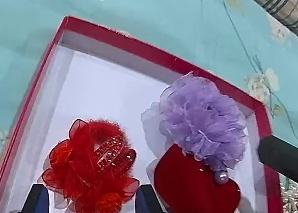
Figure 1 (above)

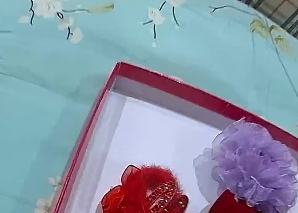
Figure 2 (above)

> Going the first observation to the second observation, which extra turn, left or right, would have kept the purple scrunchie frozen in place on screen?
right
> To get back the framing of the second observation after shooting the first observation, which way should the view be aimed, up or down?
up
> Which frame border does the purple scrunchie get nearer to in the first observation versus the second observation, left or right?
left
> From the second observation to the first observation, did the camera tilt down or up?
down
